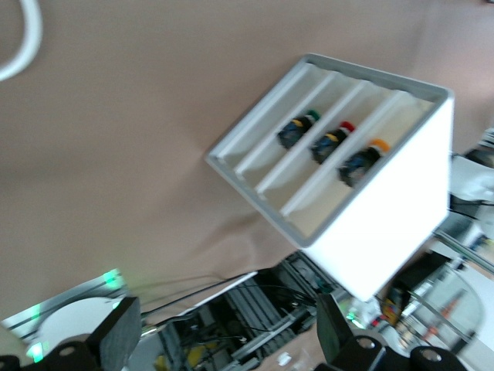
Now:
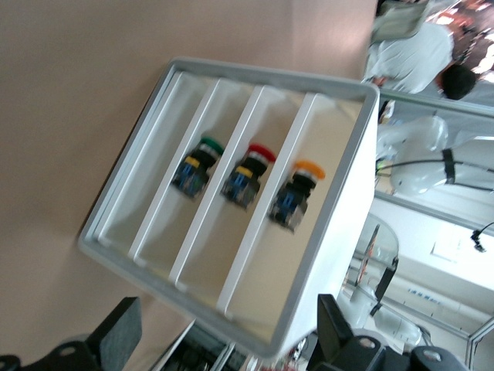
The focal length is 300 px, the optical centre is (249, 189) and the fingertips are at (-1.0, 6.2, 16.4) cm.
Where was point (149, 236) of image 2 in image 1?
[250, 165]
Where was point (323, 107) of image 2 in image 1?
[406, 104]
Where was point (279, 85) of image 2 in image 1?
[377, 82]
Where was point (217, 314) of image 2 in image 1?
[279, 215]
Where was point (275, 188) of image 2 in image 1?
[348, 150]
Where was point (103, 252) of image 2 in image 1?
[218, 165]
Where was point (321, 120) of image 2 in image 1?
[402, 113]
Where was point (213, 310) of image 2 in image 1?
[277, 212]
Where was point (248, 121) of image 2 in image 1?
[344, 103]
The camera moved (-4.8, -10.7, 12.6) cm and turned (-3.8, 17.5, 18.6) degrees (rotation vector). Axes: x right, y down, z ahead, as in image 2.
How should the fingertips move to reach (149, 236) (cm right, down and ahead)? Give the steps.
In image 1: (250, 165)
Lens distortion: small
Without the rotation = (250, 165) rotated by (3.8, -17.5, -18.6) degrees = (145, 160)
Shift in y = 160 - 236 = -76 px
Pixels from centre = 160 - 189 = -29 px
Depth = (focal length * move down - pixels from centre * move ahead) / shift = (300 * (-10.7) - (-29) * 12.6) / (-76) = (-3210 - (-365.4)) / (-76) = -2844.6 / (-76) = 37.4 cm
Right of the camera = (x - centre x) * depth / focal length = (149 - 249) * 37.4 / 300 = -12.5 cm
Down from the camera = (y - centre y) * depth / focal length = (236 - 189) * 37.4 / 300 = 5.9 cm
Offset = (right, down, depth) - fingertips = (-12.5, 5.9, 37.4) - (-1.0, 6.2, 16.4) = (-11.5, -0.3, 21.0) cm
Between the fingers? no
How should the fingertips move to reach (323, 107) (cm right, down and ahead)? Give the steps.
In image 1: (406, 104)
Lens distortion: small
Without the rotation = (406, 104) rotated by (3.8, -17.5, -18.6) degrees = (272, 62)
Shift in x = 272 - 323 = -51 px
Pixels from centre = 272 - 249 = 23 px
Depth = (focal length * move right - pixels from centre * move ahead) / shift = (300 * (-4.8) - 23 * 12.6) / (-51) = (-1440 - 289.8) / (-51) = -1729.8 / (-51) = 33.9 cm
Right of the camera = (x - centre x) * depth / focal length = (323 - 249) * 33.9 / 300 = 8.4 cm
Down from the camera = (y - centre y) * depth / focal length = (107 - 189) * 33.9 / 300 = -9.3 cm
Offset = (right, down, depth) - fingertips = (8.4, -9.3, 33.9) - (-1.0, 6.2, 16.4) = (9.4, -15.5, 17.5) cm
Between the fingers? no
